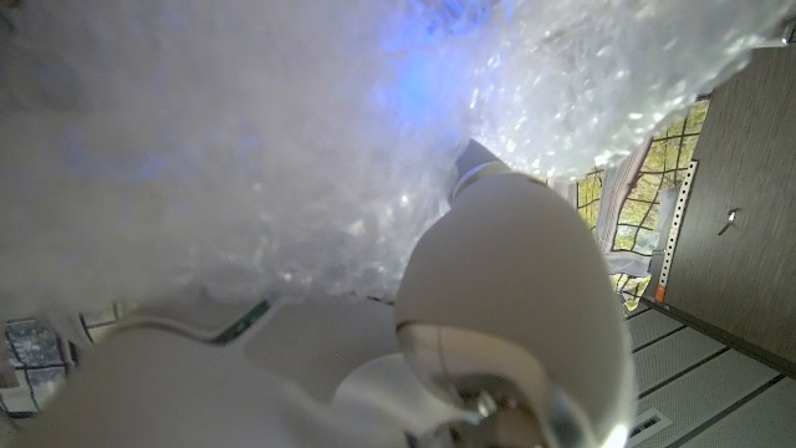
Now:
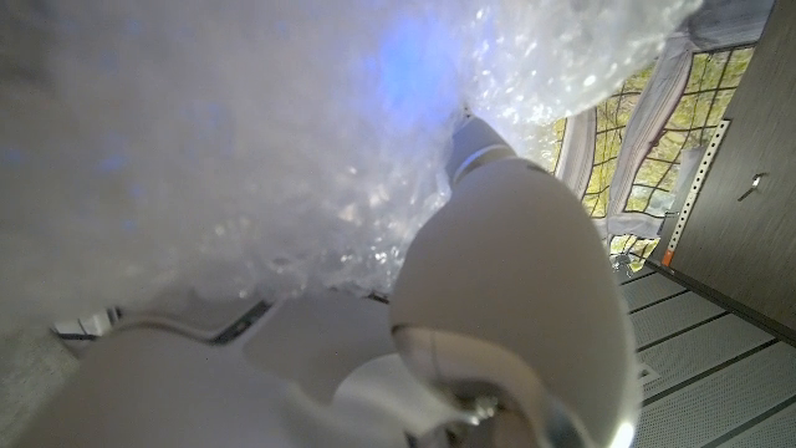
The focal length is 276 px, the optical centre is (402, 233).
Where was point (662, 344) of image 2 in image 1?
[668, 385]
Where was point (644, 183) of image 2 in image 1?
[629, 223]
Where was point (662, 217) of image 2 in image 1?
[650, 255]
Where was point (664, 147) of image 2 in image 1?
[643, 188]
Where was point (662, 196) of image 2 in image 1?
[647, 234]
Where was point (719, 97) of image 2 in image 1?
[685, 142]
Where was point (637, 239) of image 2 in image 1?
[629, 278]
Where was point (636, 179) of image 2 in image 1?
[620, 219]
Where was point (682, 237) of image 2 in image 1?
[671, 272]
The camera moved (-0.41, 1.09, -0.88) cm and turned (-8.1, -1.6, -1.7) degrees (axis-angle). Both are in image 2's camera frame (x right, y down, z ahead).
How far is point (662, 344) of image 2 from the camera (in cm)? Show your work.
In image 1: (668, 385)
Lens distortion: small, but non-square pixels can throw off triangulation
Depth by eye ≈ 145.9 cm
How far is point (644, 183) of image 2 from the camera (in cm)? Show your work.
In image 1: (629, 223)
Lens distortion: small
With the camera's turn undone = (629, 223) rotated by (8.1, 1.6, 1.7) degrees = (646, 190)
Disparity in y = 190 - 183 = 7 px, too small to triangulate
Depth by eye ≈ 79.0 cm
